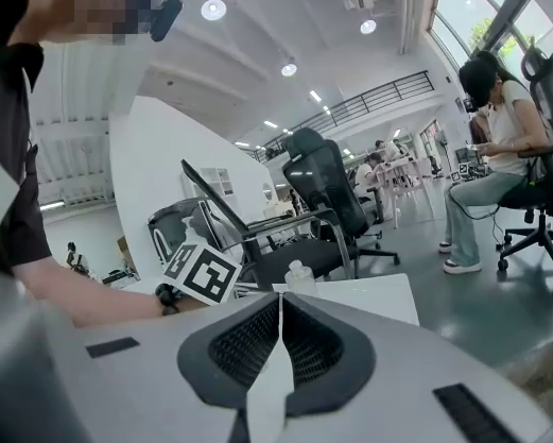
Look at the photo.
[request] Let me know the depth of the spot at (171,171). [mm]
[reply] 2327 mm.
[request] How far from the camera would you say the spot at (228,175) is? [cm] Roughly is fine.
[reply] I'd say 344 cm.
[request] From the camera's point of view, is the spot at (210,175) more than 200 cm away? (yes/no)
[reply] Yes.
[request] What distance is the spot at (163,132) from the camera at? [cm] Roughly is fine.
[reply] It's about 231 cm away.
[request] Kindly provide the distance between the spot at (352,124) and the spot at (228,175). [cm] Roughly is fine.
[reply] I get 425 cm.
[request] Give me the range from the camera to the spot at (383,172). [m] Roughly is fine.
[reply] Around 1.75 m.
